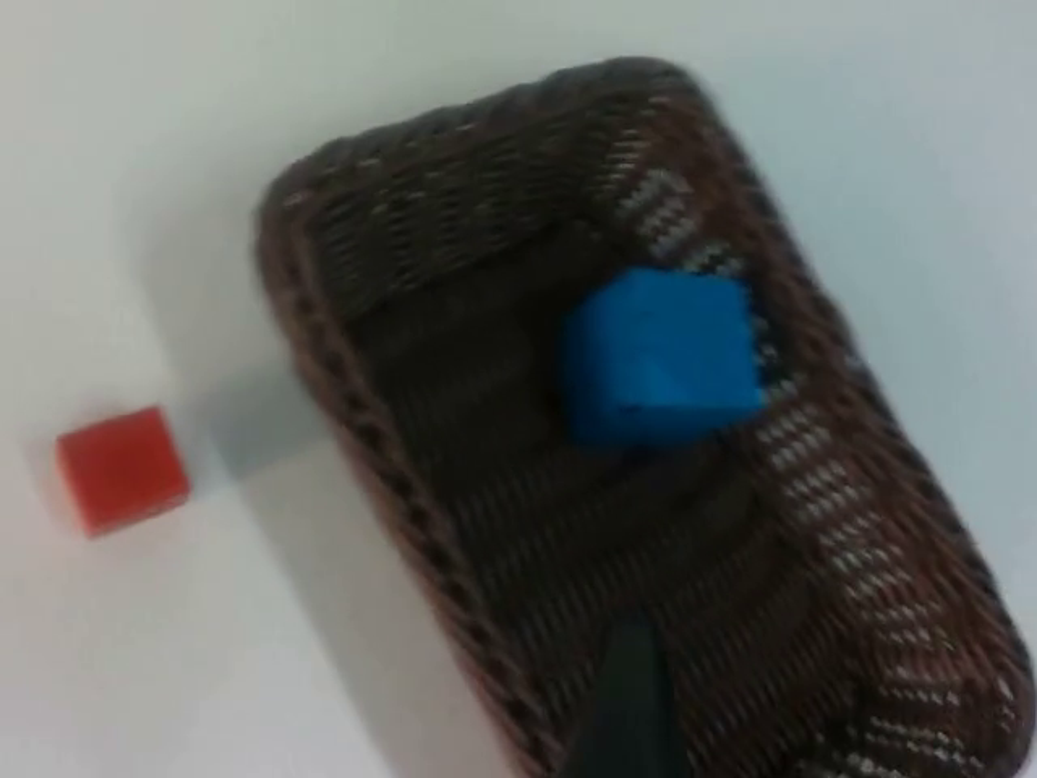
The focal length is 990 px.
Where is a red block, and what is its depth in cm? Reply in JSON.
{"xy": [120, 465], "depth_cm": 29.0}
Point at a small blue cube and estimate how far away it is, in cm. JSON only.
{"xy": [657, 347], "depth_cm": 32.9}
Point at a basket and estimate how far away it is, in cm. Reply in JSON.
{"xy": [807, 574], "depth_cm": 39.4}
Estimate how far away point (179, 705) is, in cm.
30.6
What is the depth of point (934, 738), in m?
0.36
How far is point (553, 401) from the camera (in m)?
0.37
